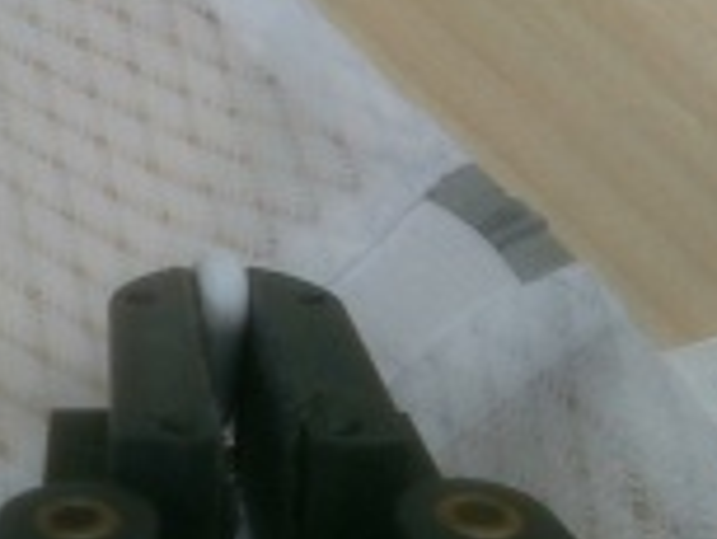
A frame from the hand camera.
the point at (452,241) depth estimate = 14cm.
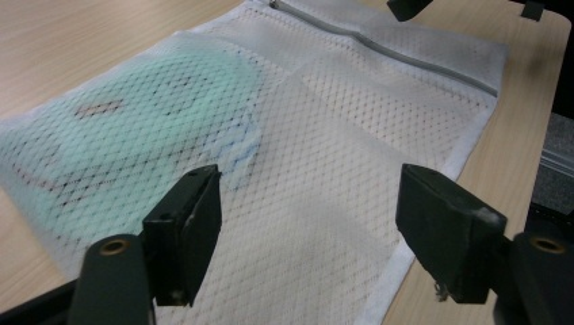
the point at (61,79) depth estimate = 26cm.
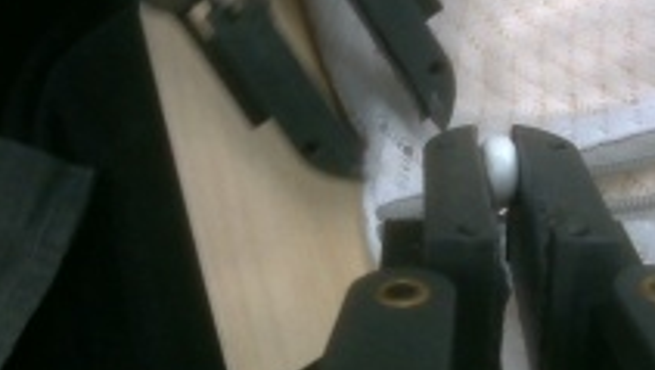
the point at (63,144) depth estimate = 22cm.
